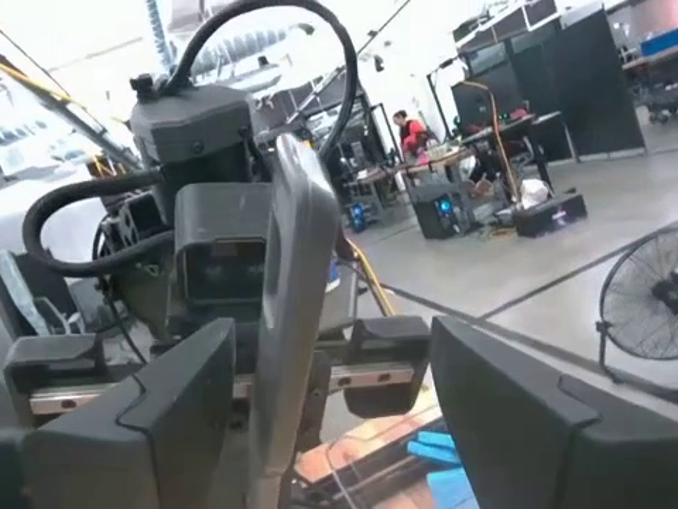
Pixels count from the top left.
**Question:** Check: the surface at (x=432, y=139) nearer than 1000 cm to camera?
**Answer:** yes

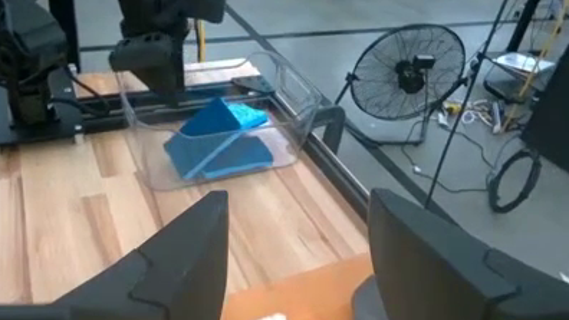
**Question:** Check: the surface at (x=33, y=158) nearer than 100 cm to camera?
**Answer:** yes

